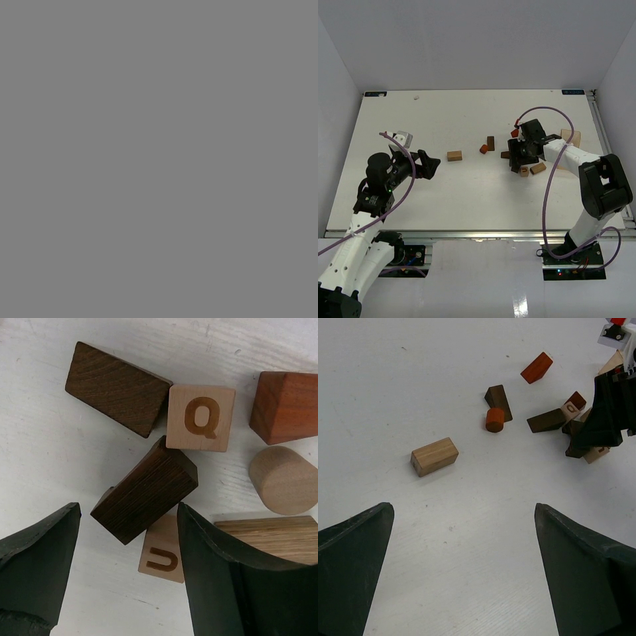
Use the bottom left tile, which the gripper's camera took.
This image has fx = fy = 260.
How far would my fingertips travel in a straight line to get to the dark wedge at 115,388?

approx. 2.6 in

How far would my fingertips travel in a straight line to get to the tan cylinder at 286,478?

approx. 3.3 in

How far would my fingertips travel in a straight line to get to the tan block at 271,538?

approx. 3.5 in

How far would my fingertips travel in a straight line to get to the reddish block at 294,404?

approx. 3.8 in

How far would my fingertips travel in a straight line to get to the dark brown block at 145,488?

approx. 0.7 in

